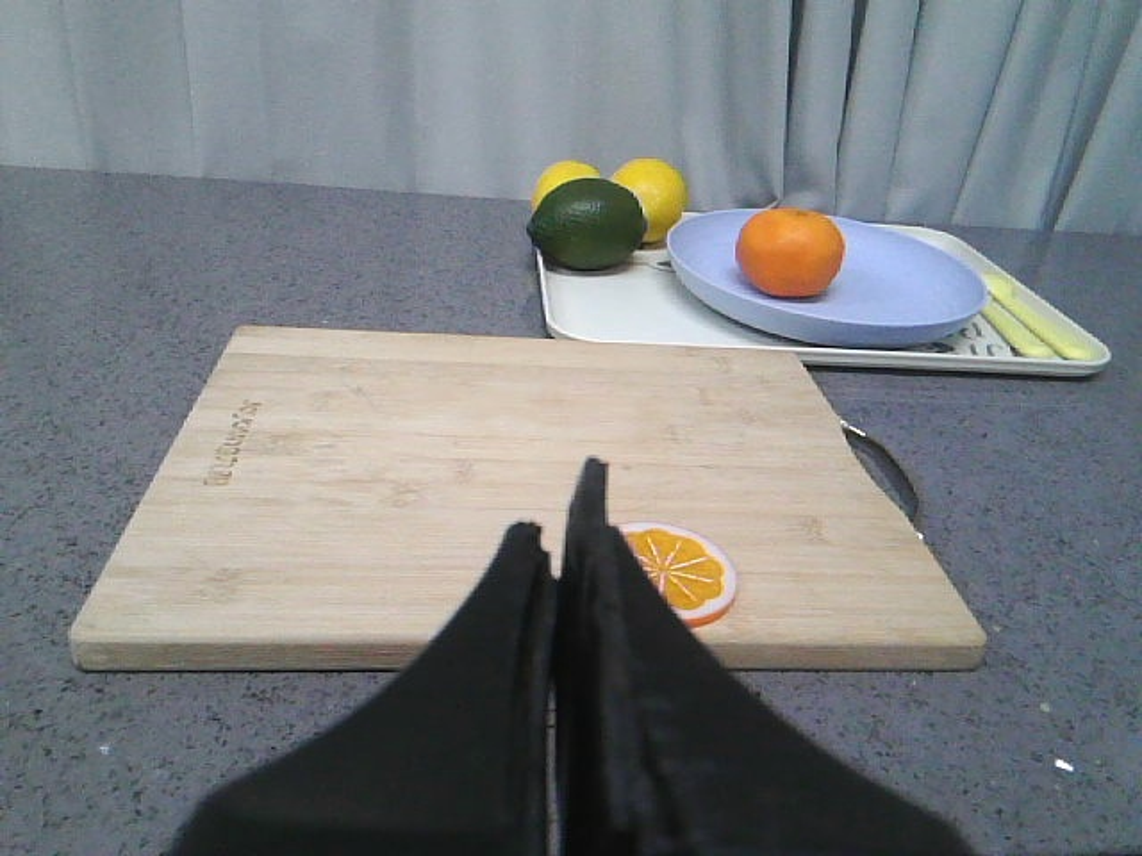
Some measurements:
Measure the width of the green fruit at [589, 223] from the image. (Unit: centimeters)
7.6 cm.

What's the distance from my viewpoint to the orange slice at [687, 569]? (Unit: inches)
13.6 in.

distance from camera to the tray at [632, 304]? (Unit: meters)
0.618 m.

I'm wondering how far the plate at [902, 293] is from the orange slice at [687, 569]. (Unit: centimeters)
41.5 cm.

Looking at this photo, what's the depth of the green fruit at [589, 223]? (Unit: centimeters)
62.3 cm.

